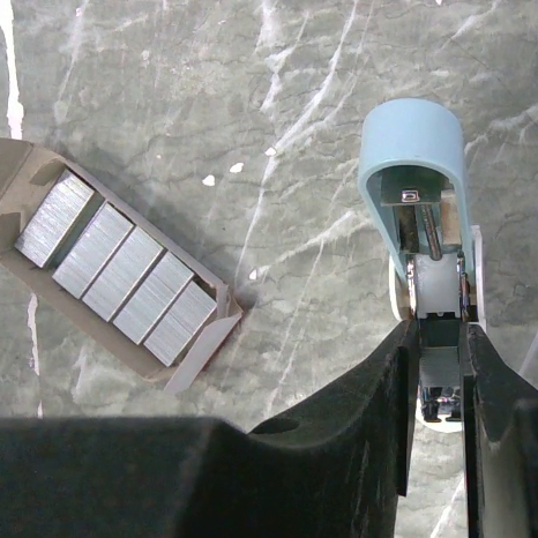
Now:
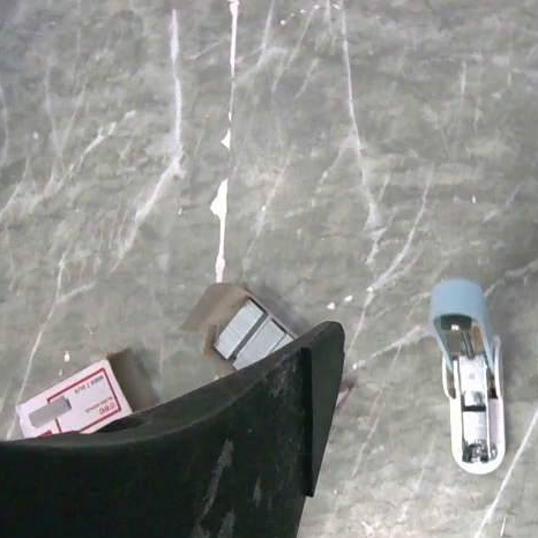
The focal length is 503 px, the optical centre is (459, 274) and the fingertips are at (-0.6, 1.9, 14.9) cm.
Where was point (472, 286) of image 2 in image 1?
[436, 109]
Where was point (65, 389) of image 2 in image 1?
out of view
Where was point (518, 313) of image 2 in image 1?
[510, 188]
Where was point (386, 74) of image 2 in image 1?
out of view
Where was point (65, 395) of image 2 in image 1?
out of view
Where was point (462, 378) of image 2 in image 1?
[421, 289]
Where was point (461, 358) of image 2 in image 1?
[419, 259]
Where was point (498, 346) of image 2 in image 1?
[479, 242]
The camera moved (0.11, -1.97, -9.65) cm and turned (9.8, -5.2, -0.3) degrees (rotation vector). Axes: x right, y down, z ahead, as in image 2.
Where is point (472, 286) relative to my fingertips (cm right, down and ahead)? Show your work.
In image 1: (436, 109)
Lens distortion: small
Corrected for the turn = (436, 109) rotated by (-9.8, 5.2, 0.3) degrees = (482, 200)
Shift in y = 200 - 286 = -86 px
Pixels from centre = 200 - 274 = -74 px
Depth = (focal length × move down - pixels from centre × move ahead) / shift = (503 × (-1.97) - (-74) × (-9.65)) / (-86) = (-990.91 - 714.1) / (-86) = -1705.01 / (-86) = 19.8 cm
Right of the camera = (x - centre x) × depth / focal length = (472 - 459) × 19.8 / 503 = 0.5 cm
Down from the camera = (y - centre y) × depth / focal length = (286 - 274) × 19.8 / 503 = 0.5 cm
From the fingertips = (right, down, depth) - fingertips = (0.5, 0.5, 19.8) - (-0.6, 1.9, 14.9) = (1.1, -1.4, 4.9) cm
Would the fingertips close on that exact spot? no
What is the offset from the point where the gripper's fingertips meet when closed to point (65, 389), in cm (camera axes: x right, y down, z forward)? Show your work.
In image 1: out of view, so can't triangulate
Estimated depth ≈ 28.4 cm
Right of the camera ≈ -22.6 cm
Down from the camera ≈ 6.6 cm
From the fingertips = (right, down, depth) - fingertips = (-22.6, 6.6, 28.4) - (-0.6, 1.9, 14.9) = (-22.0, 4.7, 13.5) cm
Would the fingertips close on that exact spot? no
